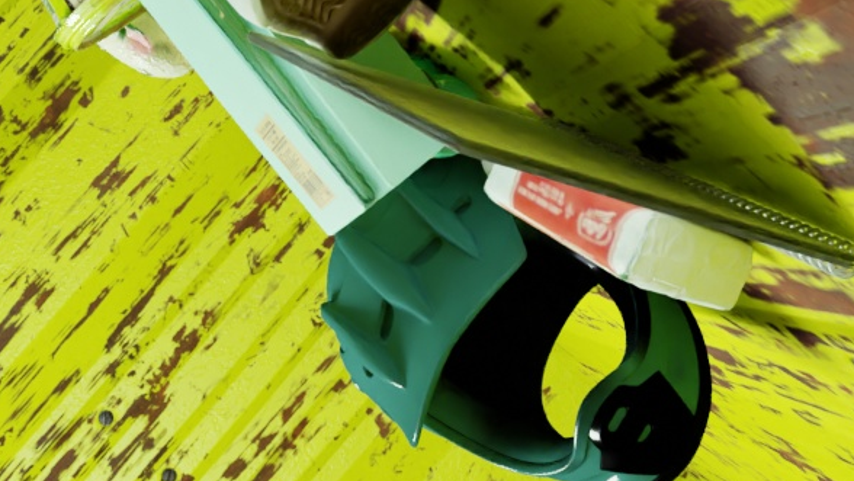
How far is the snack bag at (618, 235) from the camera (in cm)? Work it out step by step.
Endpoints: (485, 188), (748, 276)
Actual span ≈ 13.5 cm
Apparent span = √((748 − 485)² + (276 − 188)²) = 277 px
Focal length ≈ 1330 px
Distance from the camera = focal length × actual span ÷ apparent span = 1330 × 13.5 ÷ 277 = 64.8 cm
